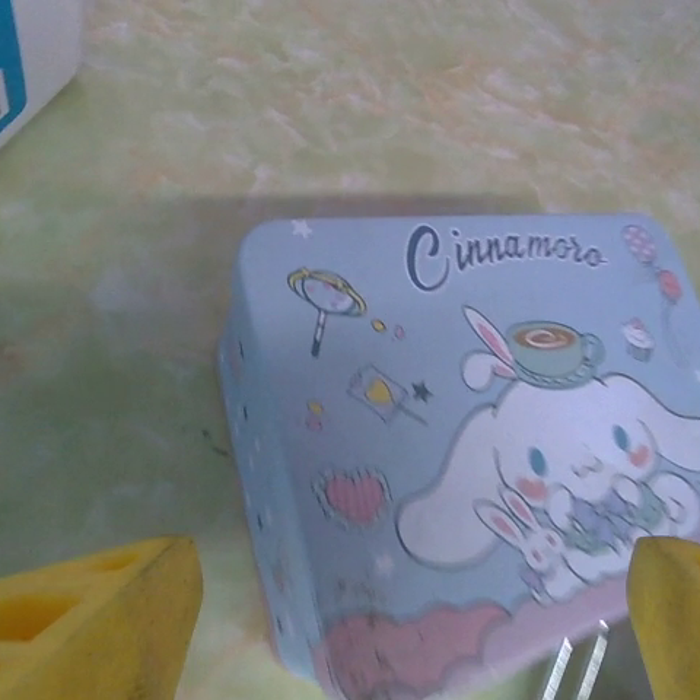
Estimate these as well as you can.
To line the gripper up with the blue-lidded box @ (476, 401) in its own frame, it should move 1.7 cm to the right and 2.1 cm down.
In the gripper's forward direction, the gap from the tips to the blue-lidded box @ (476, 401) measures 6.8 cm.
